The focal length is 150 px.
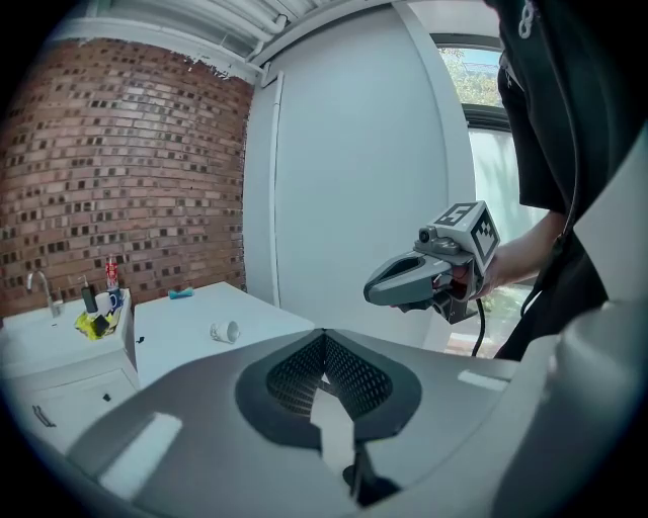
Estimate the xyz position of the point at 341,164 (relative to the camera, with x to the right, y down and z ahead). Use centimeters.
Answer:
(7.8, -42.7, 64.3)

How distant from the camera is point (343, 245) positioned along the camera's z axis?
69.3 cm

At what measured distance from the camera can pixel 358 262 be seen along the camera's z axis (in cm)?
66.4

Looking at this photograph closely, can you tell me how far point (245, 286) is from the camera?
1206mm

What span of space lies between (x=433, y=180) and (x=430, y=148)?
13.3 cm

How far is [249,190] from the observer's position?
1.031 meters

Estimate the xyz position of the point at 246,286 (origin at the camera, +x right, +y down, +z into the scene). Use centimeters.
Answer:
(-66.8, 25.9, 121.0)

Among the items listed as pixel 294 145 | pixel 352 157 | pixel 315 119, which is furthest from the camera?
pixel 294 145

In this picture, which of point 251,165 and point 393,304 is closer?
point 393,304

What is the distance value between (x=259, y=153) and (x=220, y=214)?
53.2 cm

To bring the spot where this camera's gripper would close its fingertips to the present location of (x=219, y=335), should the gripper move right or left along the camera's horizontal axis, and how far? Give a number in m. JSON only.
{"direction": "left", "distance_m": 0.359}

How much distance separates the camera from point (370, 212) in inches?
24.01

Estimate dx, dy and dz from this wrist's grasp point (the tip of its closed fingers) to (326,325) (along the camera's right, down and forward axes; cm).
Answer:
(0.1, 33.0, 69.8)

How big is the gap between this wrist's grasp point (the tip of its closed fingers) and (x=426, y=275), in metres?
0.114

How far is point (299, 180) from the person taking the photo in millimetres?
783

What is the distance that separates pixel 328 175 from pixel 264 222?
53.0cm

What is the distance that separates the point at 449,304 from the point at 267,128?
1328 millimetres

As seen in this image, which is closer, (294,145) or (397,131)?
(397,131)

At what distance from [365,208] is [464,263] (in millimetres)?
529

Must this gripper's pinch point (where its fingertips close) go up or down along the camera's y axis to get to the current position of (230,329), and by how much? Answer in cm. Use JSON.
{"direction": "down", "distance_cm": 18.0}

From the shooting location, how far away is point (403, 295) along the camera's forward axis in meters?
0.156

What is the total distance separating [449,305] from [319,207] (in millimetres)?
675

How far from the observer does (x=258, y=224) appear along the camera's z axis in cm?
100.6

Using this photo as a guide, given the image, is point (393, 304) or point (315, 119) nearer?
point (393, 304)

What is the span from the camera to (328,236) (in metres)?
0.731

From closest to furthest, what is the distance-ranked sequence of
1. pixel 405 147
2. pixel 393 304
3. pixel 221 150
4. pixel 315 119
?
pixel 393 304, pixel 405 147, pixel 315 119, pixel 221 150

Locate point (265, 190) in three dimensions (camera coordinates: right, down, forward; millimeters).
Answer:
(-391, -437, 930)
